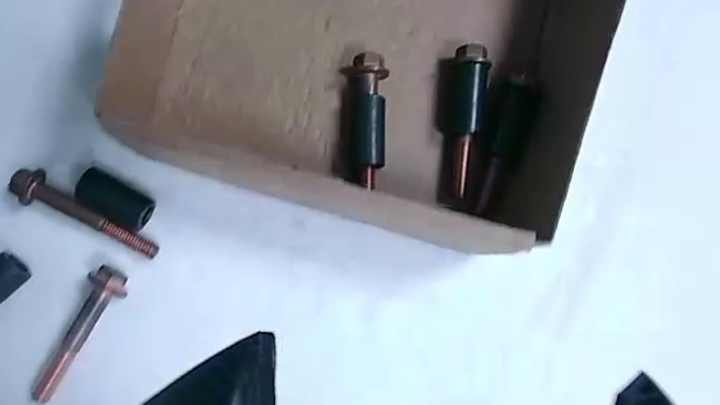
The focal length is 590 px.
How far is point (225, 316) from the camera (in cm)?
29.4
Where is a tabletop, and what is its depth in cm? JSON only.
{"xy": [407, 297], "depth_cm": 30.0}
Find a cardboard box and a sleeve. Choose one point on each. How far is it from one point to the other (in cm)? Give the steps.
Cardboard box: pixel (277, 184), depth ≈ 26.4 cm
Sleeve: pixel (116, 199), depth ≈ 27.6 cm
Difference across the image ≈ 7.6 cm
Depth difference = 27.6 - 26.4 = 1.2 cm
Straight-line distance = sqrt(difference across the image^2 + depth difference^2) = sqrt(7.6^2 + 1.2^2) = 7.7 cm
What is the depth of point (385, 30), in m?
0.297
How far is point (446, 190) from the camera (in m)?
0.298
